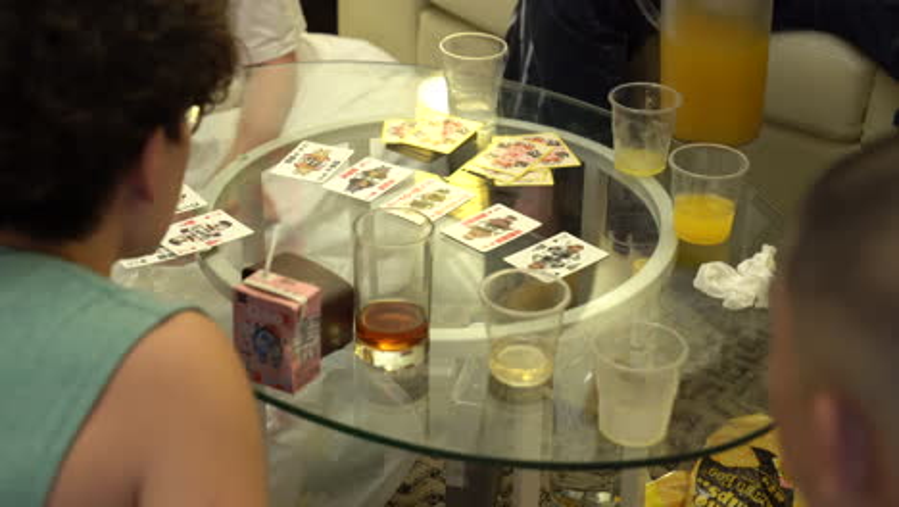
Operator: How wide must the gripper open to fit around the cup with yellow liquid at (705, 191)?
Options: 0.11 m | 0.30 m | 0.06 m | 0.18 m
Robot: 0.06 m
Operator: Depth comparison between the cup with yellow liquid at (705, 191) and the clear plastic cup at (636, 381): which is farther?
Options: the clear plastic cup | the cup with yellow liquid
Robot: the cup with yellow liquid
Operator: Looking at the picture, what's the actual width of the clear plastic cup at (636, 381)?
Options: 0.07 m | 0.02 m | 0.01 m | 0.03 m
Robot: 0.07 m
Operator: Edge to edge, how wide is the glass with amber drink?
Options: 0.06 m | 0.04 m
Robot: 0.06 m
